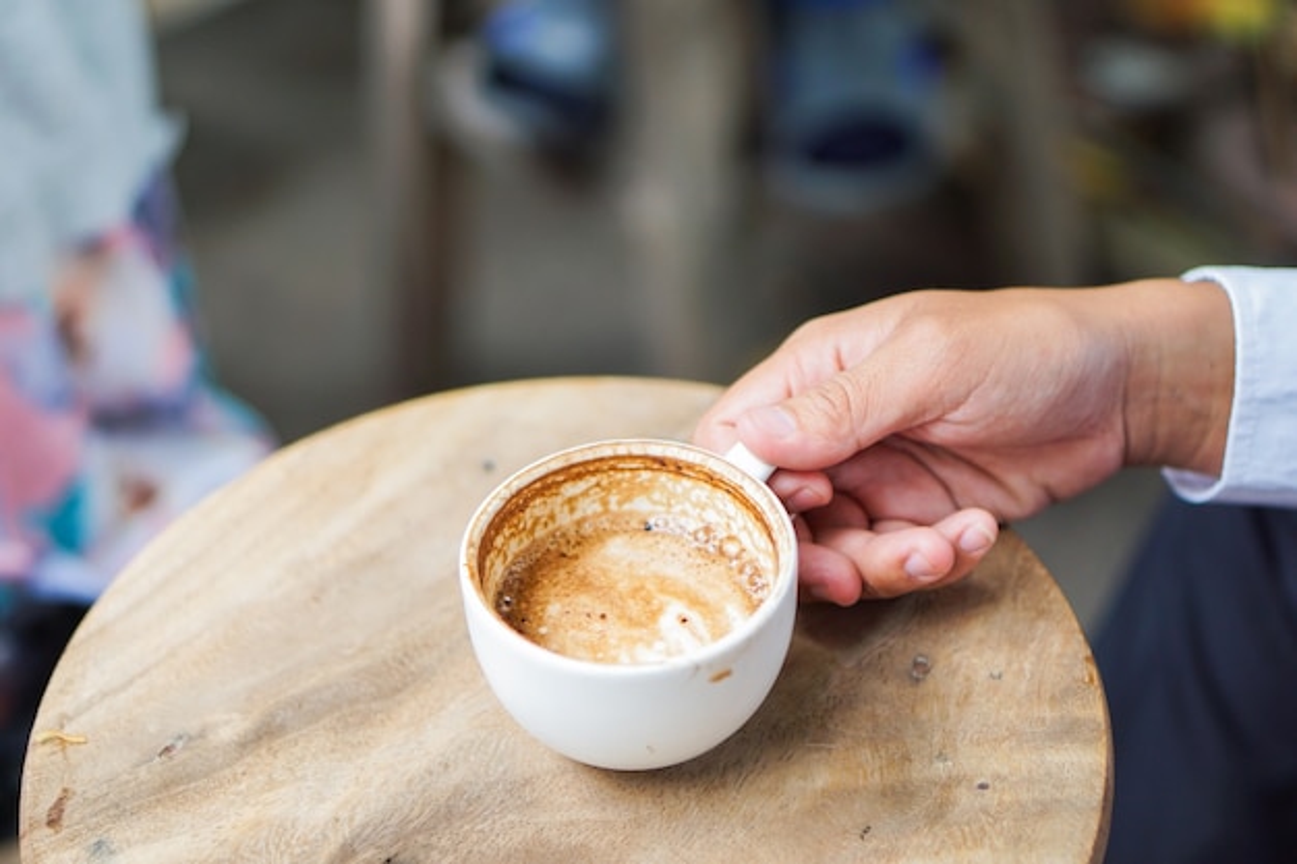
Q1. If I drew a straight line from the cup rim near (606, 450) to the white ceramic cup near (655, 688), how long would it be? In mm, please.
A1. It comes to 96 millimetres.

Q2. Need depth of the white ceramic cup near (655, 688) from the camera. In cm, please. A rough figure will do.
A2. Approximately 52 centimetres.

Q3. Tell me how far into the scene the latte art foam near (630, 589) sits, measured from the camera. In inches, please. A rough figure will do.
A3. It's 23 inches away.

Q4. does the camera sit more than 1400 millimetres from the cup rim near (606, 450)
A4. nope

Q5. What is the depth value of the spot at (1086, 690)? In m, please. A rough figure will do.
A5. Roughly 0.57 metres.

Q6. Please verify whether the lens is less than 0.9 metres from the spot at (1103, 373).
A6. yep

